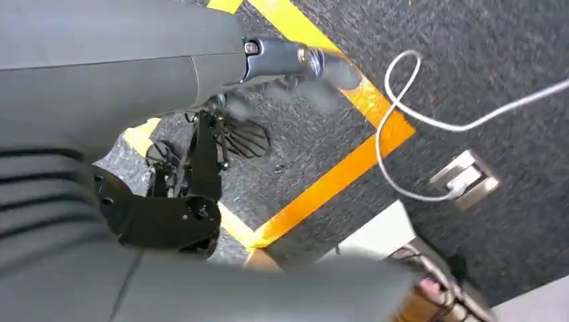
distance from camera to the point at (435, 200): 0.815 meters
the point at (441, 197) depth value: 0.808 meters
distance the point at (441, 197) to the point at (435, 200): 0.020 meters
